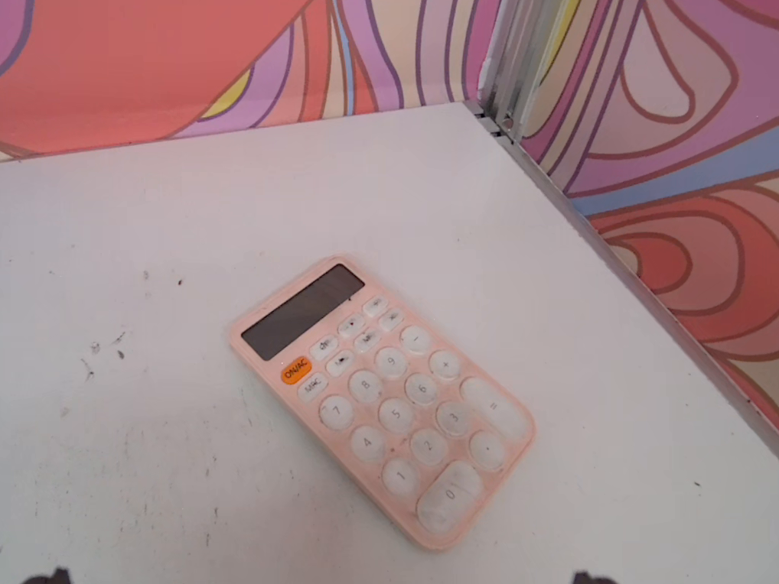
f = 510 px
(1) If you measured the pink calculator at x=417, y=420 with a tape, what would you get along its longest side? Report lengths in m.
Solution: Somewhere around 0.146 metres.
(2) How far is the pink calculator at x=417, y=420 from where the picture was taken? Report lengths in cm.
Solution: 24.9 centimetres from the camera.
